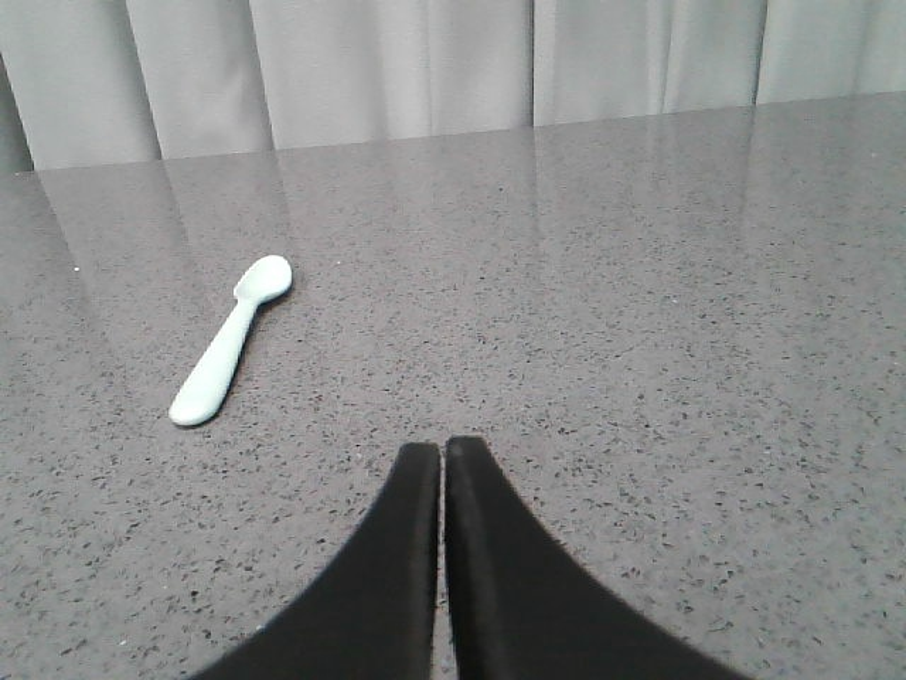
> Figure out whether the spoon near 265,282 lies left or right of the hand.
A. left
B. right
A
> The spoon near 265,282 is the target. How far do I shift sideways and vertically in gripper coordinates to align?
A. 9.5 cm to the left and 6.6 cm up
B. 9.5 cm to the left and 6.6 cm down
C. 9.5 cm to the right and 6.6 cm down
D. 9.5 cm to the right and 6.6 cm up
B
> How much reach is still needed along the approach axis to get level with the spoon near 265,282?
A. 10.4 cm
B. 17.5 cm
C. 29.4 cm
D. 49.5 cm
C
